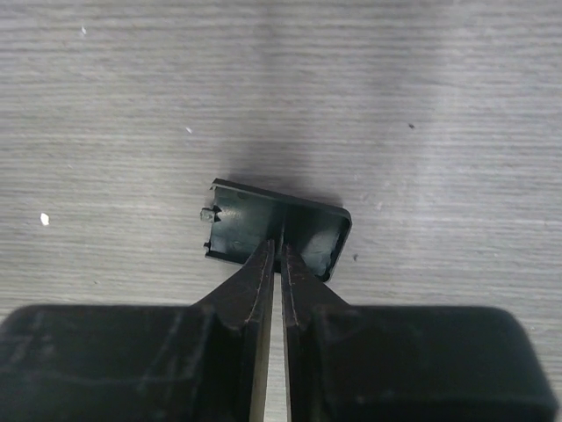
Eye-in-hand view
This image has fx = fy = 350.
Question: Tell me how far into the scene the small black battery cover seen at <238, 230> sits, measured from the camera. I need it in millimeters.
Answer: About 148 millimeters.

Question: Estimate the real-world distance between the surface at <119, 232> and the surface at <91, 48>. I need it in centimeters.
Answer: That's roughly 7.6 centimeters.

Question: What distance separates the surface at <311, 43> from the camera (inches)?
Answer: That's 4.9 inches.

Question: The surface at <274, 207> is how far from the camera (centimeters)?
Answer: That's 14.3 centimeters.

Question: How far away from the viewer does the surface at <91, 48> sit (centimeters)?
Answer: The surface at <91, 48> sits about 13.1 centimeters away.

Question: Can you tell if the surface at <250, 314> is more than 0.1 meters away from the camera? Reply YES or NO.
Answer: NO

